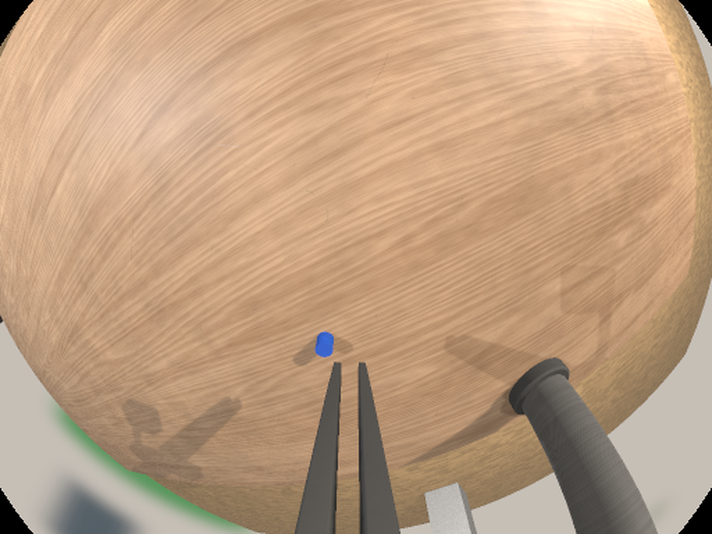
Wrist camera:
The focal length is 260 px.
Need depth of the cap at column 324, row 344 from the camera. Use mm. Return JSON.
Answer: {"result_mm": 202}
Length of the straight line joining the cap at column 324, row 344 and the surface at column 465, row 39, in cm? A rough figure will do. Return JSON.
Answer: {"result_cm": 27}
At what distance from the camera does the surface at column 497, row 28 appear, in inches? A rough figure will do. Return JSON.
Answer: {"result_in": 5}
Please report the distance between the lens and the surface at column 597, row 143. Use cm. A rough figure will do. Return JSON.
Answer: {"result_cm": 15}
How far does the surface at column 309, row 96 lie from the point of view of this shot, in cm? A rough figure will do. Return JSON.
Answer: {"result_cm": 15}
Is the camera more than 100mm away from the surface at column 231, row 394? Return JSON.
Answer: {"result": true}
